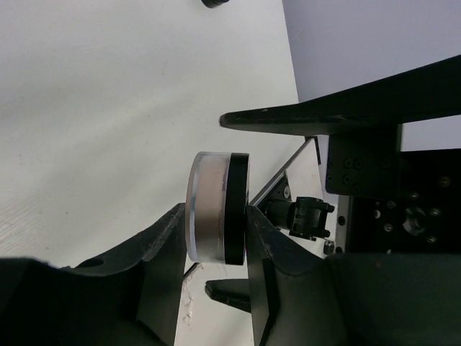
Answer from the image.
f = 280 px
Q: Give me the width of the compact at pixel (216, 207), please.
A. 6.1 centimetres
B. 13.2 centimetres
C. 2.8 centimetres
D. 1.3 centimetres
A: C.
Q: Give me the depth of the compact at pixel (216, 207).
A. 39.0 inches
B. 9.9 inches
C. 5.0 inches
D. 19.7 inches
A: C.
